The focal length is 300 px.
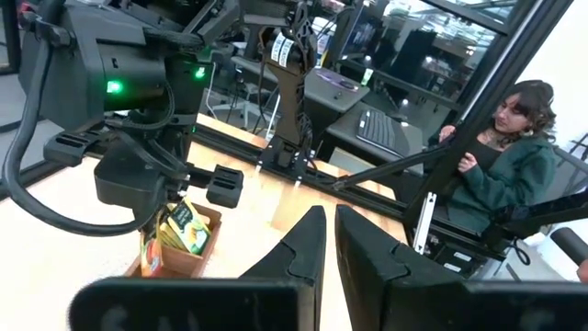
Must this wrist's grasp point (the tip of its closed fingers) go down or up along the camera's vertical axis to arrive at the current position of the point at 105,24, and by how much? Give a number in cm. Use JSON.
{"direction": "up", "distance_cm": 11.0}

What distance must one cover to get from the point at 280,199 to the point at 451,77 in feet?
11.12

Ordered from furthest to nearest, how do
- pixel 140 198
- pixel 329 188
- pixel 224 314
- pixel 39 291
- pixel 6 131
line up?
1. pixel 6 131
2. pixel 329 188
3. pixel 39 291
4. pixel 140 198
5. pixel 224 314

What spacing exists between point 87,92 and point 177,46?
0.07m

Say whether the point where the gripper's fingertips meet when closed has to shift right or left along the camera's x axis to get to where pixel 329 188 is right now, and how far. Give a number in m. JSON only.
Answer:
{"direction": "right", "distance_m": 0.075}

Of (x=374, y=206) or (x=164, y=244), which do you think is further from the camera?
(x=374, y=206)

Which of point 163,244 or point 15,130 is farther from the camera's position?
point 15,130

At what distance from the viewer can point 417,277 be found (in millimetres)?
58

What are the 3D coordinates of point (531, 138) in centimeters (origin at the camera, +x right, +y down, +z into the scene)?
(106.8, -13.8, 134.1)

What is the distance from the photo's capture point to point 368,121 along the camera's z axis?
3.872 ft

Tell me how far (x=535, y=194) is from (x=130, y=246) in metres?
1.48

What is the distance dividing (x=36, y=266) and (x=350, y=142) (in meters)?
0.84

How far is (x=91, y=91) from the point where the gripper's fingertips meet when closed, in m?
0.17

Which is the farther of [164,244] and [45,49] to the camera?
[164,244]

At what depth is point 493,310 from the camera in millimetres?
35

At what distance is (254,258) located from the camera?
510 mm

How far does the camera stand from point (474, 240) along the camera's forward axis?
810mm

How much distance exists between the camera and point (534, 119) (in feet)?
4.46

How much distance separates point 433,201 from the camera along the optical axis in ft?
2.38

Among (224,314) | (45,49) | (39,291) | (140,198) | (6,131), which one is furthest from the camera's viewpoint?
(6,131)

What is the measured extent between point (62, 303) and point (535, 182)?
156.6 cm

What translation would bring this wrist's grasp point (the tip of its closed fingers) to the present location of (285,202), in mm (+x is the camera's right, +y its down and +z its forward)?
(-37, 59, 577)

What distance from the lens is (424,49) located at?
129.60 inches

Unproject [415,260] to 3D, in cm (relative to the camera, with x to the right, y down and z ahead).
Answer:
(2.7, 2.1, 6.6)

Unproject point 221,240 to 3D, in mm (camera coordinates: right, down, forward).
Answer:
(-131, 125, 519)

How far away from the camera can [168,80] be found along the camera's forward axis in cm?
24.7

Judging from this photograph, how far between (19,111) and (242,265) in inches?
92.86
